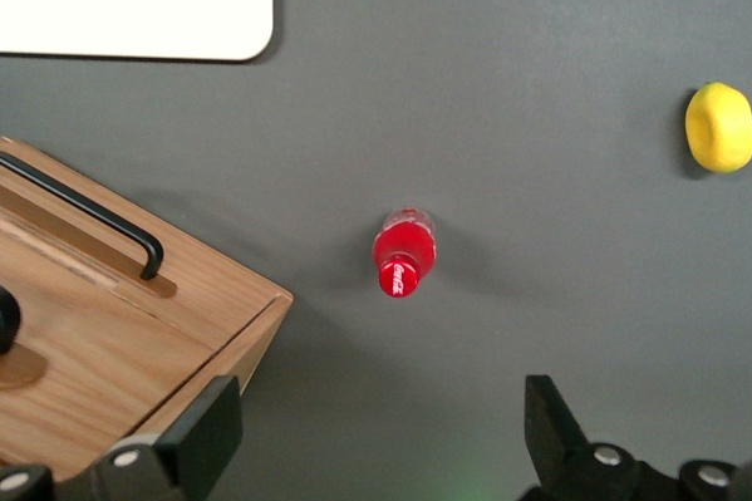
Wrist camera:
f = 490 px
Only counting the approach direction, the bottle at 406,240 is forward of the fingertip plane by 0.225 metres.
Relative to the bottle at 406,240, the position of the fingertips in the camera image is lower.
